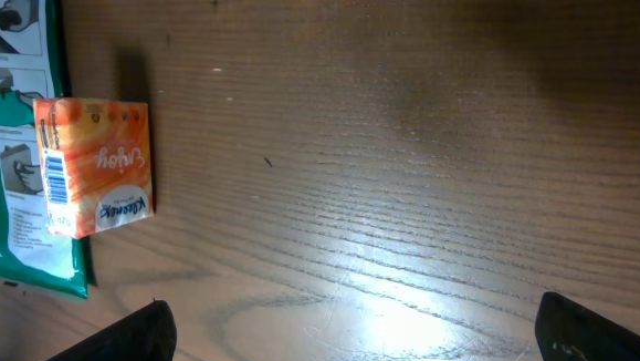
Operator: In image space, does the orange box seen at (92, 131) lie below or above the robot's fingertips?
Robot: Above.
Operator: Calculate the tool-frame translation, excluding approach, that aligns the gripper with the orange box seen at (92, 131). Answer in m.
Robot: 0.139 m to the left / 0.024 m up.
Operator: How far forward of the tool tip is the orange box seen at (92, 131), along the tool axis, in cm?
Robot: 11.7 cm.
